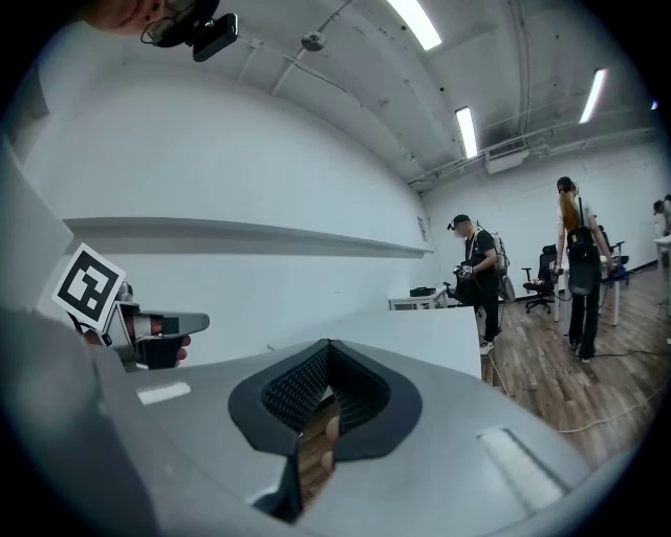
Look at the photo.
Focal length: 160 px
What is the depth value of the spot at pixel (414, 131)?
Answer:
I'd say 75.6 in.
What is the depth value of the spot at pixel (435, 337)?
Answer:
I'd say 23.6 in.
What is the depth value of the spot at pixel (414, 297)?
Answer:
I'd say 65.3 in.
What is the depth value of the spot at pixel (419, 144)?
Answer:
I'd say 85.3 in.
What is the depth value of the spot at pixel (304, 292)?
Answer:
I'd say 45.7 in.
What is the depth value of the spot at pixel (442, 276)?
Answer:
I'd say 130.3 in.
